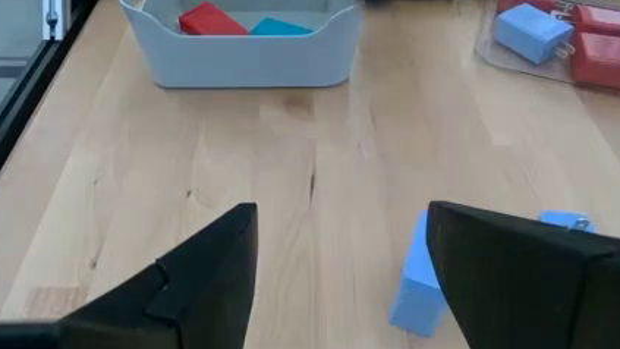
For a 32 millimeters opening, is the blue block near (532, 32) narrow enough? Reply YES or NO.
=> NO
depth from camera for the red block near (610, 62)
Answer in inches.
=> 16.1 inches.
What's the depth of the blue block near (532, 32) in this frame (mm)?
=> I'd estimate 435 millimeters.
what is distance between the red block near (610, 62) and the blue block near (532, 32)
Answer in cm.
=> Around 6.9 centimeters, point to point.
